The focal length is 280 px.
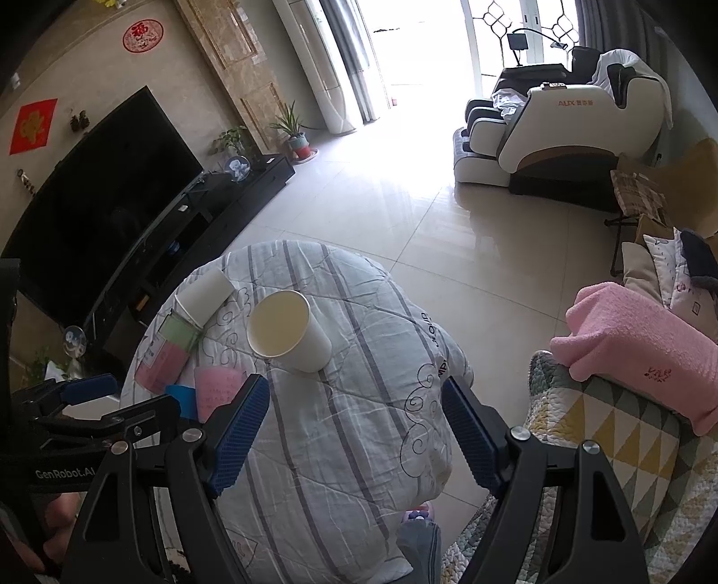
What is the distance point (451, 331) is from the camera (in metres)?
1.07

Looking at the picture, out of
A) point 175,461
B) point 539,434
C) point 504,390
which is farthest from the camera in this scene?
point 504,390

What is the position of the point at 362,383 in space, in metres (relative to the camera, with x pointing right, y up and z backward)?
(0.010, -0.086, -0.304)

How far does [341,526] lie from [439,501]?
0.75 meters

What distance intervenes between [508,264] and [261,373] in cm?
120.4

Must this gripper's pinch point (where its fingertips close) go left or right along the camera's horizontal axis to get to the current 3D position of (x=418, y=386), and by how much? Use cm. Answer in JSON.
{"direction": "right", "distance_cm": 7.0}

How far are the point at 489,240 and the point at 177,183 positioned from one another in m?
1.96

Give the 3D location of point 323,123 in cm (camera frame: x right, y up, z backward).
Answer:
(-32.8, 197.2, -248.8)

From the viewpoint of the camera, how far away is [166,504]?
0.878 ft

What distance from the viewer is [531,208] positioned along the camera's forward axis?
1.28 m

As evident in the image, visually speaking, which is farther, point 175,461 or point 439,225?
point 439,225

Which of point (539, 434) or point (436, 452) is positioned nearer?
point (436, 452)

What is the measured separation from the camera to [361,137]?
2.19 m

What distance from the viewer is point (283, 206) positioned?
1.86 metres

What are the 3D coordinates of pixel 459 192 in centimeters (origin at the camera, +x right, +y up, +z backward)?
(63.6, 68.9, -148.4)

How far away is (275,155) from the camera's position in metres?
1.93

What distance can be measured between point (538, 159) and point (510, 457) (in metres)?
1.59

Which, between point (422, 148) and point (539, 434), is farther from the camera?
point (422, 148)

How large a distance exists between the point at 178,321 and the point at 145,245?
165.3 centimetres

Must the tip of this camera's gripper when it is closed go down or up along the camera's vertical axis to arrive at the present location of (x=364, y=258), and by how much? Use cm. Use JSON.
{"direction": "up", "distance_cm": 11.3}

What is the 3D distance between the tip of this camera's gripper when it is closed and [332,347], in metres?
0.21

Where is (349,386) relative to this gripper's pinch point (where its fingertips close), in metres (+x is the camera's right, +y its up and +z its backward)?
(-0.006, -0.054, -0.177)

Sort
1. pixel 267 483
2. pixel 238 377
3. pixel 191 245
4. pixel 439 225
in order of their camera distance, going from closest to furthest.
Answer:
1. pixel 267 483
2. pixel 238 377
3. pixel 439 225
4. pixel 191 245

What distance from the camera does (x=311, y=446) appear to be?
28.1cm

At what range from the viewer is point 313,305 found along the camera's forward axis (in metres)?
0.38

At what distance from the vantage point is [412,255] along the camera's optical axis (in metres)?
1.32

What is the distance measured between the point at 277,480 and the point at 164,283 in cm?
166.0
